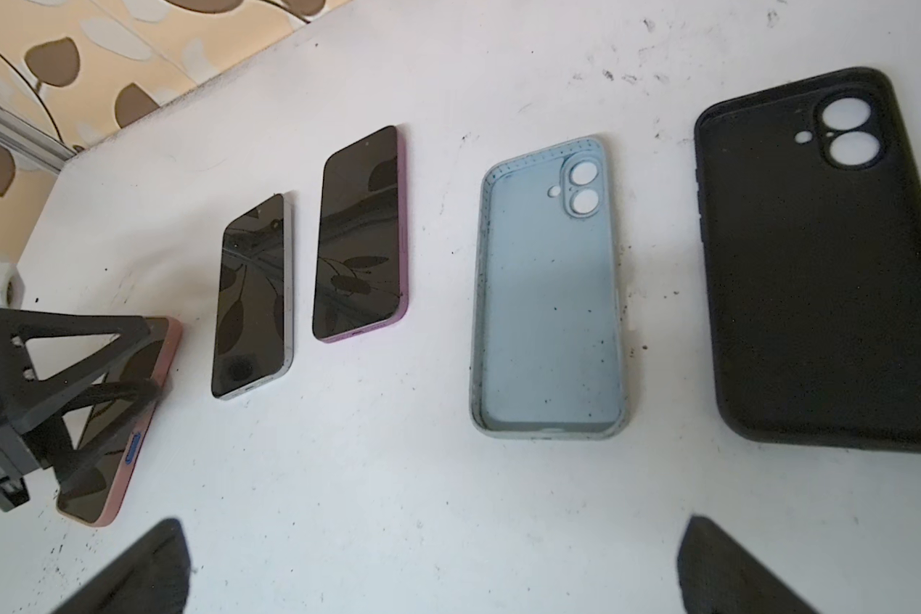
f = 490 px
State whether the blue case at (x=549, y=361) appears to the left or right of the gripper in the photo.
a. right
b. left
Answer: a.
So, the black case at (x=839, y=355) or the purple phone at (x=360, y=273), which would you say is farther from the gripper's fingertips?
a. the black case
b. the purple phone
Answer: b.
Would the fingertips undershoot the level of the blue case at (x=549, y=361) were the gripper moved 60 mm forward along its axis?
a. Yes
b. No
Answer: a.
